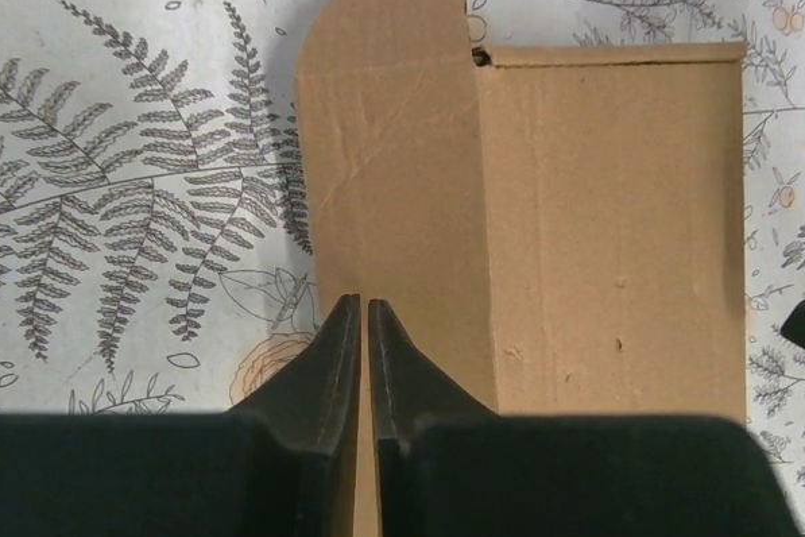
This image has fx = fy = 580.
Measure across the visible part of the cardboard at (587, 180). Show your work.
Actual size ≈ 13.2 cm
Edge pixels: (308, 182), (741, 180)
Size in the image = √((741 - 308)² + (182 - 180)²) = 433 px
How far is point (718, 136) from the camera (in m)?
0.17
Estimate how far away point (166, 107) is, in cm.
16.6
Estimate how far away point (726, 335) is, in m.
0.18
